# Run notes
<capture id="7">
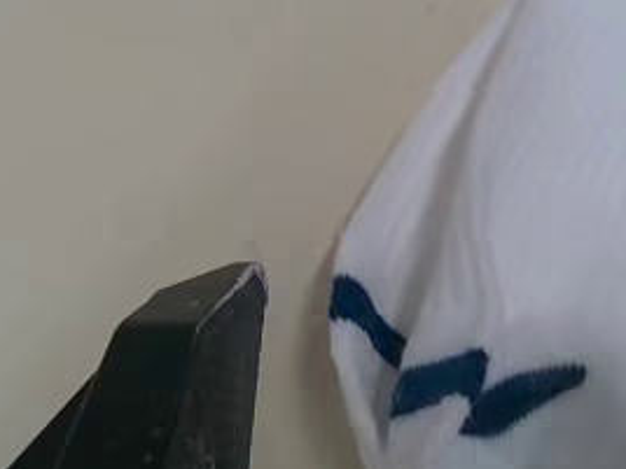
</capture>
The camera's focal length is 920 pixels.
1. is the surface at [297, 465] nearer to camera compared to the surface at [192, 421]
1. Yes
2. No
2.
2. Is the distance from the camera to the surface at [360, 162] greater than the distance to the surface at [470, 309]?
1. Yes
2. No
1.
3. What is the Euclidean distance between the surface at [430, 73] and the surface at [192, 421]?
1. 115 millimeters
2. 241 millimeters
1.
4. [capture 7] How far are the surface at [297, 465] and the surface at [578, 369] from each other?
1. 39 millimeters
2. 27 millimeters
1.
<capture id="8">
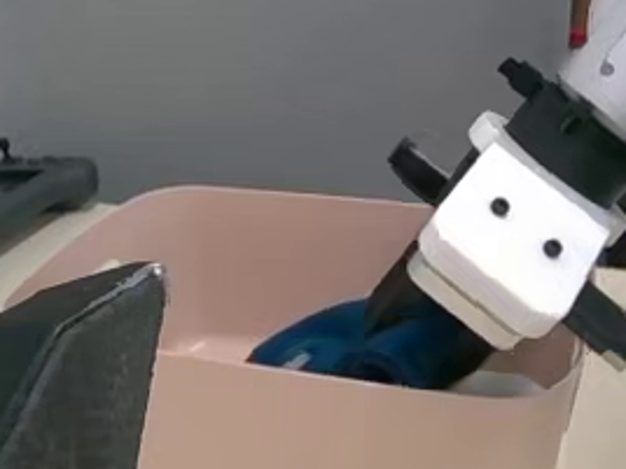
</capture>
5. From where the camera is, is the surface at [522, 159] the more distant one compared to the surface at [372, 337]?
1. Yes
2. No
2.
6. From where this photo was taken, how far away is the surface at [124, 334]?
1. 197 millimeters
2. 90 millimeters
2.
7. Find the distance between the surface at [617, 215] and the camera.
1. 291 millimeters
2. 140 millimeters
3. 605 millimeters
1.
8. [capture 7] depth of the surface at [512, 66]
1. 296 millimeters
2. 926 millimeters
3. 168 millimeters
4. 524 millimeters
3.
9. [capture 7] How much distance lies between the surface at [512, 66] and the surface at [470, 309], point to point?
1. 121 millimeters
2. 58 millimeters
2.
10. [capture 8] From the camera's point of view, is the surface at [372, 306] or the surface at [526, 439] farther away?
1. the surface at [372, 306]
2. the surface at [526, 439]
1.
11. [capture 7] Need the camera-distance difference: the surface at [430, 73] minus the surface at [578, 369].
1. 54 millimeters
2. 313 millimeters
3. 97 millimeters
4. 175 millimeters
1.
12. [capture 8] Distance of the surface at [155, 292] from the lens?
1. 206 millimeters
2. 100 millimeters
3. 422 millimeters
2.
